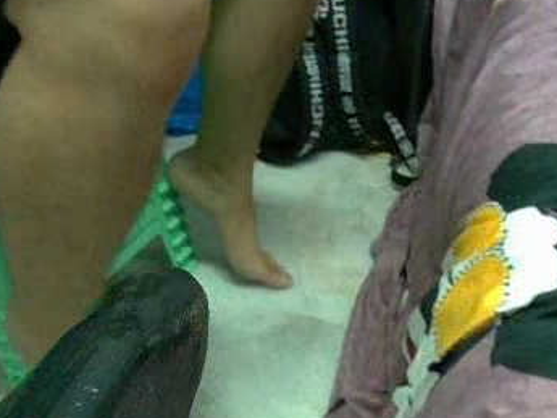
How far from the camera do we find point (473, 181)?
1.634ft

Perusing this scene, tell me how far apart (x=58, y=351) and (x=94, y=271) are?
53.1 cm

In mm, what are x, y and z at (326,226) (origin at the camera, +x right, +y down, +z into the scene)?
(79, 29, 1058)

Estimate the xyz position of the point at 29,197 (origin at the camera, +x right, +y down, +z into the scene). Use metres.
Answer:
(-0.183, -0.007, 0.521)

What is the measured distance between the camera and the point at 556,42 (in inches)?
23.16

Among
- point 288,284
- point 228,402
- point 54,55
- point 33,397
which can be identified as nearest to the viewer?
point 33,397

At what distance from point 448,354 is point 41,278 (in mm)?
377

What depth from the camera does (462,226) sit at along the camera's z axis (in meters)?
0.460

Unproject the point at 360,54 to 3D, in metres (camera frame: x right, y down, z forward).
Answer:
(0.140, -0.258, 1.116)

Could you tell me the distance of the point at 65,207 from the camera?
52.2cm

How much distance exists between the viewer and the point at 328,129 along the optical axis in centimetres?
116.8

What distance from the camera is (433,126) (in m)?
1.170

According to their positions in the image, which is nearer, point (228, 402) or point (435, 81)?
point (228, 402)

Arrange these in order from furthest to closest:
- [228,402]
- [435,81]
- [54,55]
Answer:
1. [435,81]
2. [228,402]
3. [54,55]

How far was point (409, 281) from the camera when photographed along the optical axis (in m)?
0.822

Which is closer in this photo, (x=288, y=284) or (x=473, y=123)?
(x=473, y=123)

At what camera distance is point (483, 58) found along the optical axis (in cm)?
68.0

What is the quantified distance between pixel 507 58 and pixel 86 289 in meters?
0.438

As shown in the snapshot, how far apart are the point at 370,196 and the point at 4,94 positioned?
71.9cm

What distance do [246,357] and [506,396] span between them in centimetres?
60.7

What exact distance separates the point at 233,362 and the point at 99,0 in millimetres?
529

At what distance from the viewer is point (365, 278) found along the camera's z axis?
0.946 m

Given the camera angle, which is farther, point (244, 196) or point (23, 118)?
point (244, 196)
